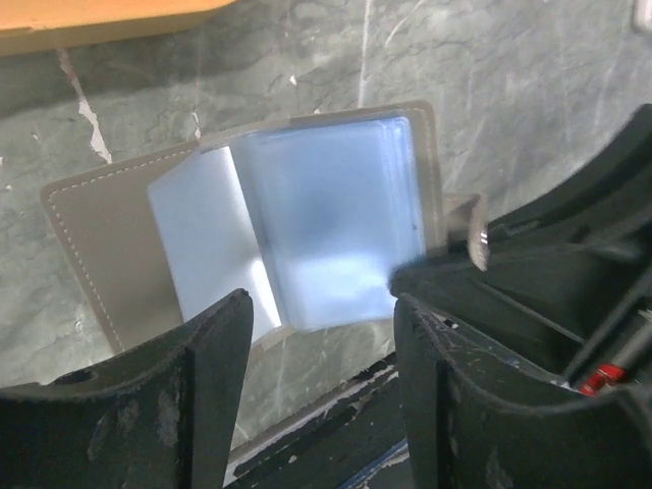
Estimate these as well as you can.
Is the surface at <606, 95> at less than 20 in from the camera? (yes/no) yes
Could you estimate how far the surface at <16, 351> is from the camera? 6.5 in
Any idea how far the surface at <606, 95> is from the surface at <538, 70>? 3.4 in
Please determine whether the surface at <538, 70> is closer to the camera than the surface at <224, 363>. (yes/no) no
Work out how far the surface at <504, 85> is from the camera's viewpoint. 10.5 in
